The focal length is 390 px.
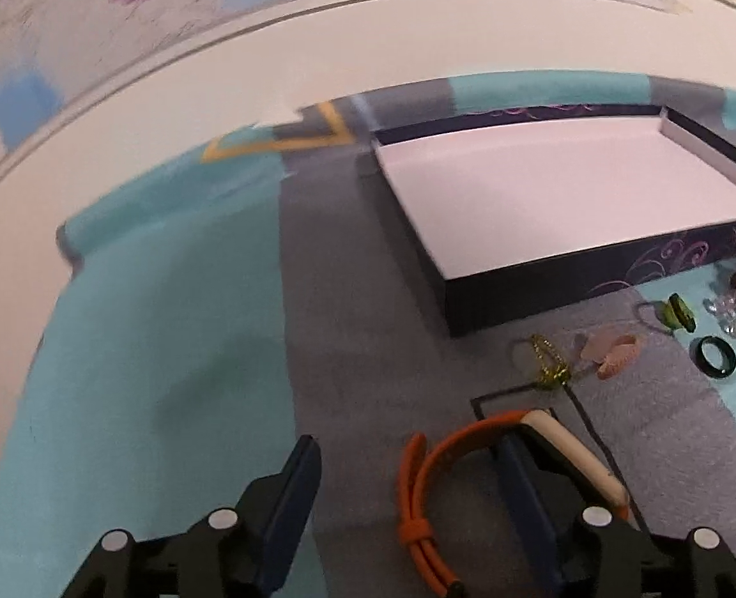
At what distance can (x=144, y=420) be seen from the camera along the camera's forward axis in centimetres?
16.6

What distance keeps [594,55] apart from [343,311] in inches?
16.02

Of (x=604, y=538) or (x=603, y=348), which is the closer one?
(x=604, y=538)

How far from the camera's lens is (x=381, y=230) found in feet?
0.76

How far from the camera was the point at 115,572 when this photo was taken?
0.05 metres

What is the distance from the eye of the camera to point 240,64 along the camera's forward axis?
1.001 feet

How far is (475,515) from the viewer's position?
0.356 ft

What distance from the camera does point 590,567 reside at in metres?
0.05

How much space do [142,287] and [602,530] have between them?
0.30 meters

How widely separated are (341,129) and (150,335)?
245mm

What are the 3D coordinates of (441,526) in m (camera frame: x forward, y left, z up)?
(0.109, -0.022, -0.072)

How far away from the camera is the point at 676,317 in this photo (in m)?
0.14

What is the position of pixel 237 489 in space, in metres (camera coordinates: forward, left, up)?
(0.133, 0.052, -0.071)

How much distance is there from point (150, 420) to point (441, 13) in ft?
1.29

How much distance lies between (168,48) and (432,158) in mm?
270

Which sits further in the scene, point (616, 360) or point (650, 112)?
point (650, 112)

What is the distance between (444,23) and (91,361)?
0.40 meters

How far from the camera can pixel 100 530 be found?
126 millimetres

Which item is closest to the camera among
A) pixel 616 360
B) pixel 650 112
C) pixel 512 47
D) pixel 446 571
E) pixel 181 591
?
pixel 181 591

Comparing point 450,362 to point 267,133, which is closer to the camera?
point 450,362

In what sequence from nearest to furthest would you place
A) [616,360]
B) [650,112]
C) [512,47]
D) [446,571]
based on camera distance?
[446,571] < [616,360] < [650,112] < [512,47]

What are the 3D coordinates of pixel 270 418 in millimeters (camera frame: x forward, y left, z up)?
(154, 41, -48)

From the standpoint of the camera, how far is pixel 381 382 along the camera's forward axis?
0.15m
